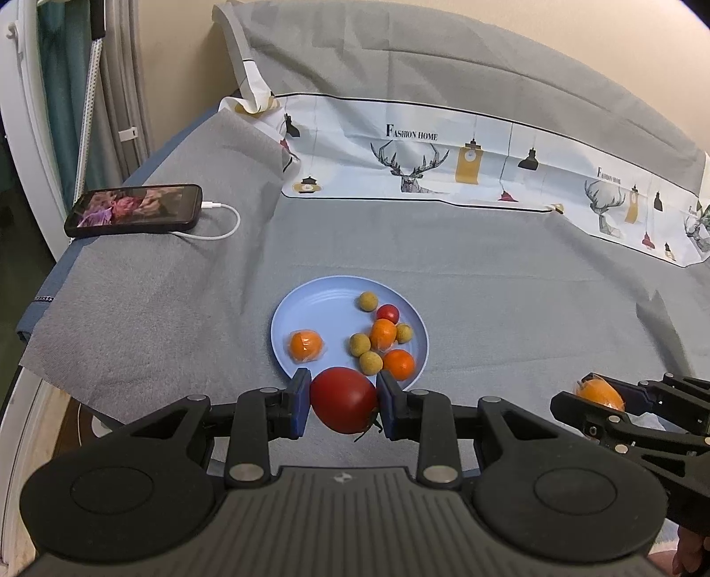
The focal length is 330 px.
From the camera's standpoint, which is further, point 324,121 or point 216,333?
point 324,121

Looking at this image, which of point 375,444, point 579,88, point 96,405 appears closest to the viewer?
point 96,405

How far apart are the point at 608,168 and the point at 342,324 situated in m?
0.870

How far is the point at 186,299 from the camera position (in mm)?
289

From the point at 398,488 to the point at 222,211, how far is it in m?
0.347

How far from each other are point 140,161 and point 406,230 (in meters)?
0.719

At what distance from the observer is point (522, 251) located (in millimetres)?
594

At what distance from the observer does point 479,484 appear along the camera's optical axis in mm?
54

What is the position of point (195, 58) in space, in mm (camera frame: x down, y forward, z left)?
(-670, 678, 425)

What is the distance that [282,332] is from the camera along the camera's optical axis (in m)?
0.395

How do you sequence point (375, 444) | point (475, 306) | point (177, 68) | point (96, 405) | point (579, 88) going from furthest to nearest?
point (177, 68)
point (579, 88)
point (475, 306)
point (375, 444)
point (96, 405)

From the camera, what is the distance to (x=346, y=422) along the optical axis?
12.9 cm

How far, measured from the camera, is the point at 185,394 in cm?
24.4

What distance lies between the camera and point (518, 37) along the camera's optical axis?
0.512m

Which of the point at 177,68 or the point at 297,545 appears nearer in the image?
the point at 297,545

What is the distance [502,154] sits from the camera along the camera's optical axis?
0.687 metres

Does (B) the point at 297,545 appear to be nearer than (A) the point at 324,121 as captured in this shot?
Yes

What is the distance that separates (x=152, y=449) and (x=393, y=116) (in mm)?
740

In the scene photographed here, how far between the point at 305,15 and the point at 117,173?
2.066ft

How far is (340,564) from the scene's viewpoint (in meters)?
0.038

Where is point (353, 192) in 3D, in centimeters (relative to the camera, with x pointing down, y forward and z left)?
(-21.8, 66.8, -1.6)

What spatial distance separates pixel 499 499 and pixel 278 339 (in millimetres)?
352

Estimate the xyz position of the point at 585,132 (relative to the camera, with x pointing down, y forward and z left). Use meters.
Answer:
(-0.431, 0.614, -0.628)
